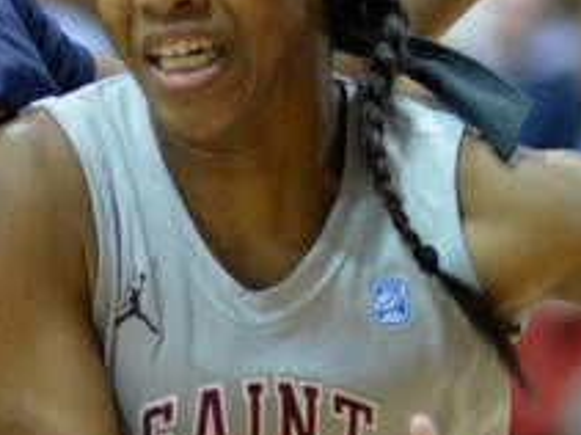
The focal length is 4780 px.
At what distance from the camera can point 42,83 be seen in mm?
5730

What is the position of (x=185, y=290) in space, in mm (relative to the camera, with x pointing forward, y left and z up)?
(5364, 117, -82)

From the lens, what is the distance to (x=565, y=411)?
1247 cm

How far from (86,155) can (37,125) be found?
7 cm

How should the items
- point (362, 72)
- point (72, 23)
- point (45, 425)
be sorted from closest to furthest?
1. point (45, 425)
2. point (362, 72)
3. point (72, 23)

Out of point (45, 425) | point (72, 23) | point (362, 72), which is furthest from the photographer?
point (72, 23)

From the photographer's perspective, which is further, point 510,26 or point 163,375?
point 510,26

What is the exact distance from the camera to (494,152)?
5507 mm

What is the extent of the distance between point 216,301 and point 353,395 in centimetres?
19

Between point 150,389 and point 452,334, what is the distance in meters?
0.35

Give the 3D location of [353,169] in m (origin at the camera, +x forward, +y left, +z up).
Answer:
(5.56, -0.07, 0.06)

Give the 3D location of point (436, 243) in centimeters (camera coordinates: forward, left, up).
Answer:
(539, -16, -3)

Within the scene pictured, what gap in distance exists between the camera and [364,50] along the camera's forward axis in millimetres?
5674

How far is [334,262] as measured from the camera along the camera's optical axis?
5.40 m

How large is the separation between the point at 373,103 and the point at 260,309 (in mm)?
311

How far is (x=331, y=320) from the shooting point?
5345 millimetres

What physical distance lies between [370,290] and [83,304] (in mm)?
330

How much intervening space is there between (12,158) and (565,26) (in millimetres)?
12298

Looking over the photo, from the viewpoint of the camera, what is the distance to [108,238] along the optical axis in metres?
5.35

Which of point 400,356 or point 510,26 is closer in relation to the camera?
point 400,356

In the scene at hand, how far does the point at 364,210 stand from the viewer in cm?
549

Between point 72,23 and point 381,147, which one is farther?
point 72,23

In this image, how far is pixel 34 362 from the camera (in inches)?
202
